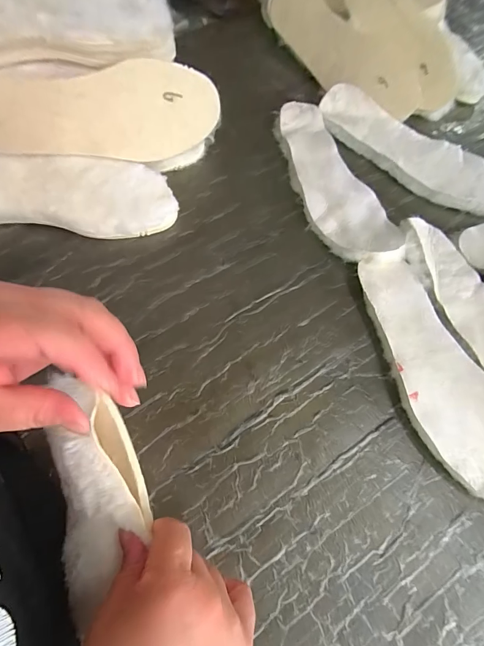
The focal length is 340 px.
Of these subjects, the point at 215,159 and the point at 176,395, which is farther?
the point at 215,159

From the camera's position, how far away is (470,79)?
0.539 meters

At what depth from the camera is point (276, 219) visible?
44.5 centimetres

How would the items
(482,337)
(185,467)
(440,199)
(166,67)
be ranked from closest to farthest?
1. (185,467)
2. (482,337)
3. (166,67)
4. (440,199)

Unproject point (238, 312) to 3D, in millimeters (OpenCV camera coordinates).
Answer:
(-4, -10, 382)

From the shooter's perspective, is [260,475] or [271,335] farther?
[271,335]

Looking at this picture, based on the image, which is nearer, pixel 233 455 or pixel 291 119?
pixel 233 455

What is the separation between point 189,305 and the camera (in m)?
0.385

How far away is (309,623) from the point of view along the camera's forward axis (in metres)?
0.262

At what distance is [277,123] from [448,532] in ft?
1.705

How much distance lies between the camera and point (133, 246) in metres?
0.418

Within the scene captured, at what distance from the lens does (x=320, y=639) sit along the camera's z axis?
0.843ft

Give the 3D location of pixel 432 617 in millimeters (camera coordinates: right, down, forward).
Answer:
(158, 245, 268)

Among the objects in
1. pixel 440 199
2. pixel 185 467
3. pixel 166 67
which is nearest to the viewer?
pixel 185 467

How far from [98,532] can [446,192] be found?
0.526m

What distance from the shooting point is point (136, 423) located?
1.055 ft

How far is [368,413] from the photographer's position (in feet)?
1.125

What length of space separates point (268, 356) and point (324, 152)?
0.293 m

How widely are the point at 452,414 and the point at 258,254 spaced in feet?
0.875

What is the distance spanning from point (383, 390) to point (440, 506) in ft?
0.379

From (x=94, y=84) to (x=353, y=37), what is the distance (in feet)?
1.240

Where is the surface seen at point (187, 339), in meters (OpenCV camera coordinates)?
(-0.058, 0.019, 0.366)

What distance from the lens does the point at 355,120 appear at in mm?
508
